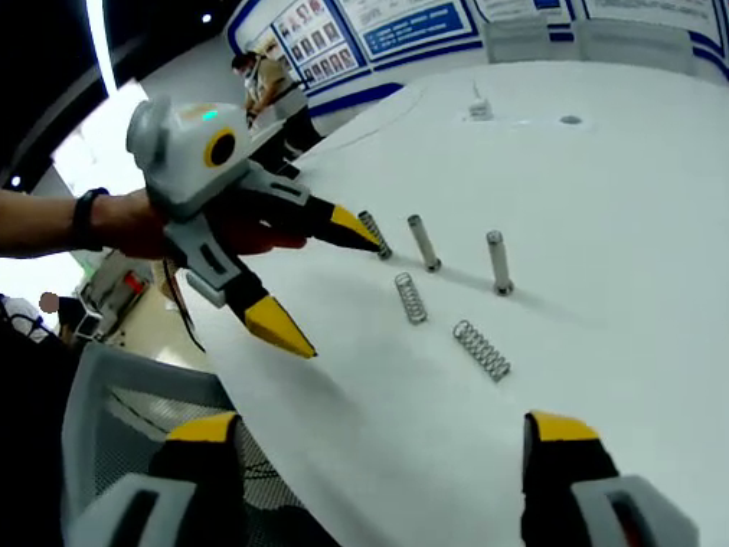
In the comparison between the surface at <493, 146> and the surface at <503, 382>, the closer to the camera is the surface at <503, 382>.
Straight-line distance, the surface at <613, 341> to the surface at <503, 382>: 8.5 centimetres.
Relative to the camera, the surface at <587, 338> sits at a depth of 16.4 centimetres.
Of the surface at <613, 341> and the surface at <349, 42>, the camera is farther from the surface at <349, 42>.
The surface at <349, 42> lies at a distance from the surface at <587, 338> of about 318.3 centimetres.
The camera sees the surface at <473, 491> at a depth of 13.6 centimetres.
The range from the camera to the surface at <409, 471> is 16.4 centimetres.
The surface at <493, 146> lies at a distance from the surface at <473, 491> of about 43.2 centimetres.
